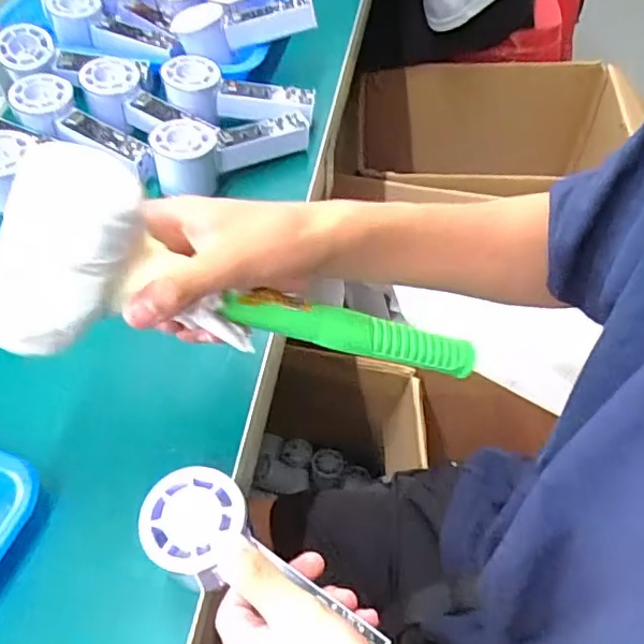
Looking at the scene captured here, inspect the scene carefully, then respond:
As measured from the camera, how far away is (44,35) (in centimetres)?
61.5

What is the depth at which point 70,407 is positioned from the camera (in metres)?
0.426

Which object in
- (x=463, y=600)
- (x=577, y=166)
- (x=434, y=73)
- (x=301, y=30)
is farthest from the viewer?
(x=577, y=166)

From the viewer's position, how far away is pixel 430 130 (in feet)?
4.824

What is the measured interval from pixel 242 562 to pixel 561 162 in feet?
4.886

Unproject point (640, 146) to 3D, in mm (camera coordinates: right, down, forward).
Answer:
(175, -96, 333)

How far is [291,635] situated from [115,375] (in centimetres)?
23.0

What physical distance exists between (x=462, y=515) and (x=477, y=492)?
2.6 cm

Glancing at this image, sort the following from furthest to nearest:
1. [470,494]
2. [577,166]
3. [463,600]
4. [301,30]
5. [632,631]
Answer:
1. [577,166]
2. [301,30]
3. [470,494]
4. [463,600]
5. [632,631]

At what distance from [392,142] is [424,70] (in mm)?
219

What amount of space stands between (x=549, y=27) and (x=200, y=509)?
1470 mm

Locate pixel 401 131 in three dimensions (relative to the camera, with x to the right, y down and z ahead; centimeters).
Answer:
(19.4, -46.1, 146.6)

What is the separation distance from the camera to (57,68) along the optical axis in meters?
0.627

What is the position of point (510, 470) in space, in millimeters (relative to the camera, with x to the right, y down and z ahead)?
(170, 134, 546)

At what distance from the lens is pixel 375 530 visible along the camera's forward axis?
1.889ft

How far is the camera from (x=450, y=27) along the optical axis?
47.56 inches

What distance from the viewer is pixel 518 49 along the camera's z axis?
1376 mm

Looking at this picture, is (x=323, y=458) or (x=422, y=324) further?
(x=323, y=458)

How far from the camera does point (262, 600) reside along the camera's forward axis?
30.0 centimetres

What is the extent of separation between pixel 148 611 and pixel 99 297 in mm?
193

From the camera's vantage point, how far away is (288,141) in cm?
58.0

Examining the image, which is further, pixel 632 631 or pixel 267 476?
pixel 267 476

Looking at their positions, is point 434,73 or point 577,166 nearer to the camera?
point 434,73
